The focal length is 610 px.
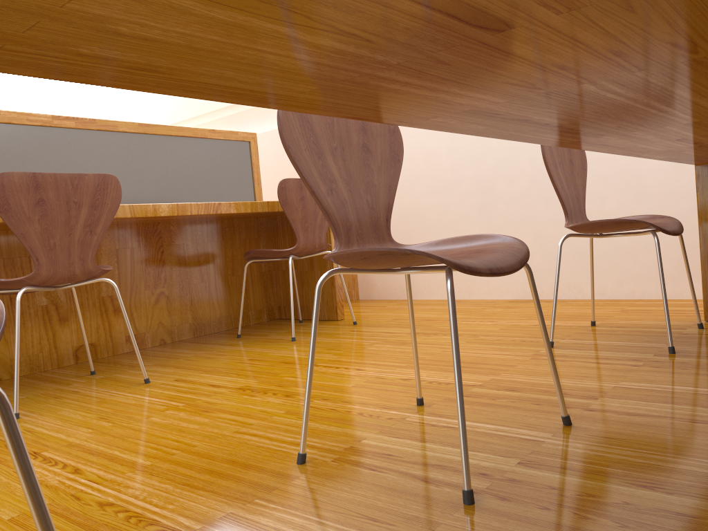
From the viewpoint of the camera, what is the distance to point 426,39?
437 mm

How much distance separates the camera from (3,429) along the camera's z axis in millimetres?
470

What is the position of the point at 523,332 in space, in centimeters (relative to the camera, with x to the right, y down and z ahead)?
(64, 25, 231)

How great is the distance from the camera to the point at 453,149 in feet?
11.2

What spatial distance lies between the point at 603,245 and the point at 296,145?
223 cm

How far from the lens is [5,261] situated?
7.59 feet

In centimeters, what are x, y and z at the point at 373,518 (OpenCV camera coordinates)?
(3, 38, 92)

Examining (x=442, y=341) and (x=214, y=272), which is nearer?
(x=442, y=341)

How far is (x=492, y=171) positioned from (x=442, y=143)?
1.15ft

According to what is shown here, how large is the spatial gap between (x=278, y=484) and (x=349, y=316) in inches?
84.0

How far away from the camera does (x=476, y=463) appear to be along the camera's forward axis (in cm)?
109

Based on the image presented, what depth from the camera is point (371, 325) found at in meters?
2.80

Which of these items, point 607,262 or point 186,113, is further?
point 186,113

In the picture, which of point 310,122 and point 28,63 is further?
point 310,122

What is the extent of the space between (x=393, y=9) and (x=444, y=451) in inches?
37.5

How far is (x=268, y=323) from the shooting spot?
3.19m

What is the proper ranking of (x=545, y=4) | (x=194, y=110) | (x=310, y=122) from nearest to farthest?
(x=545, y=4)
(x=310, y=122)
(x=194, y=110)

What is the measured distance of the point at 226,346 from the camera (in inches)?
102

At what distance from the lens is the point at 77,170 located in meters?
2.58

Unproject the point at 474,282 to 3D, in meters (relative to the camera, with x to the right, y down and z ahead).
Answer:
(0.67, 0.09, 3.42)

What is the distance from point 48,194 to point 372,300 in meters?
2.34

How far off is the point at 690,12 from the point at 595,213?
106 inches

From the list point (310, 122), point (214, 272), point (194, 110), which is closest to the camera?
point (310, 122)
